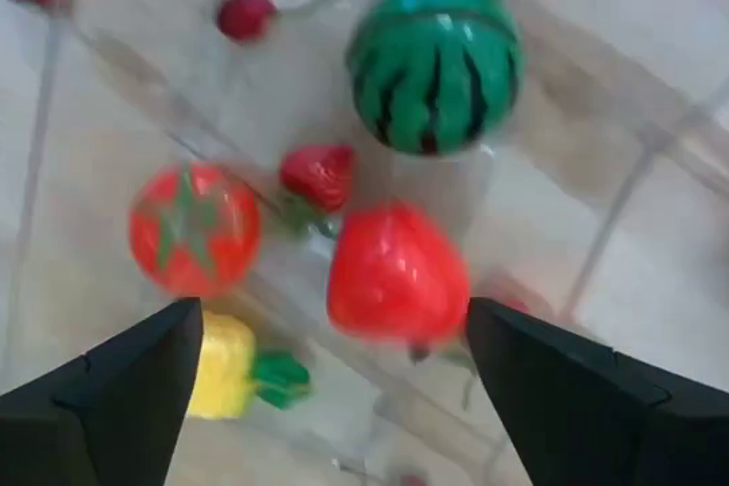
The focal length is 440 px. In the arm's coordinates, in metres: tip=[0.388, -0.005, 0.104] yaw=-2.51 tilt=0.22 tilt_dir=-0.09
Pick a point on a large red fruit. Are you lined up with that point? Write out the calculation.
Large red fruit: pixel (396, 276)
Spot straight below the gripper: (358, 260)
Gap right in the picture ≈ 0.013 m
Gap up in the picture ≈ -0.004 m
Picture right, in the arm's axes = (cos(yaw), sin(yaw)) = (cos(-2.51), sin(-2.51)) = (-0.807, -0.590)
Picture up, in the arm's axes = (-sin(yaw), cos(yaw)) = (0.590, -0.807)
Move = gap right × picture right + gap up × picture up = 0.013 × (-0.807, -0.590) + (-0.004) × (0.590, -0.807) = (-0.013, -0.004) m
New position = tip + move = (0.388, -0.005) + (-0.013, -0.004) = (0.375, -0.009) m
Distance to move = √((-0.013)² + (-0.004)²) = 0.014 m
Lined up (within 0.02 m)? 0.014 < 0.02, so yes
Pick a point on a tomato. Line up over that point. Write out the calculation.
Tomato: pixel (196, 228)
Spot straight below the gripper: (358, 260)
Gap right in the picture ≈ -0.062 m
Gap up in the picture ≈ 0.010 m
Picture right, in the arm's axes = (cos(yaw), sin(yaw)) = (cos(-2.51), sin(-2.51)) = (-0.807, -0.590)
Picture up, in the arm's axes = (-sin(yaw), cos(yaw)) = (0.590, -0.807)
Move = gap right × picture right + gap up × picture up = -0.062 × (-0.807, -0.590) + 0.010 × (0.590, -0.807) = (0.056, 0.029) m
New position = tip + move = (0.388, -0.005) + (0.056, 0.029) = (0.444, 0.024) m
Distance to move = √(0.056² + 0.029²) = 0.063 m
Lined up to begin with (within 0.02 m)? 0.063 ≥ 0.02, so no
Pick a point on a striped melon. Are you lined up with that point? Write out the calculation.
Striped melon: pixel (432, 73)
Spot straight below the gripper: (358, 260)
Gap right in the picture ≈ 0.022 m
Gap up in the picture ≈ 0.063 m
Picture right, in the arm's axes = (cos(yaw), sin(yaw)) = (cos(-2.51), sin(-2.51)) = (-0.807, -0.590)
Picture up, in the arm's axes = (-sin(yaw), cos(yaw)) = (0.590, -0.807)
Move = gap right × picture right + gap up × picture up = 0.022 × (-0.807, -0.590) + 0.063 × (0.590, -0.807) = (0.019, -0.064) m
New position = tip + move = (0.388, -0.005) + (0.019, -0.064) = (0.407, -0.069) m
Distance to move = √(0.019² + (-0.064)²) = 0.067 m
Lined up (within 0.02 m)? 0.067 ≥ 0.02, so no
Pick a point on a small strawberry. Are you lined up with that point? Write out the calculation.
Small strawberry: pixel (317, 173)
Spot straight below the gripper: (358, 260)
Gap right in the picture ≈ -0.020 m
Gap up in the picture ≈ 0.029 m
Picture right, in the arm's axes = (cos(yaw), sin(yaw)) = (cos(-2.51), sin(-2.51)) = (-0.807, -0.590)
Picture up, in the arm's axes = (-sin(yaw), cos(yaw)) = (0.590, -0.807)
Move = gap right × picture right + gap up × picture up = -0.020 × (-0.807, -0.590) + 0.029 × (0.590, -0.807) = (0.033, -0.012) m
New position = tip + move = (0.388, -0.005) + (0.033, -0.012) = (0.421, -0.017) m
Distance to move = √(0.033² + (-0.012)²) = 0.035 m
Lined up (within 0.02 m)? 0.035 ≥ 0.02, so no
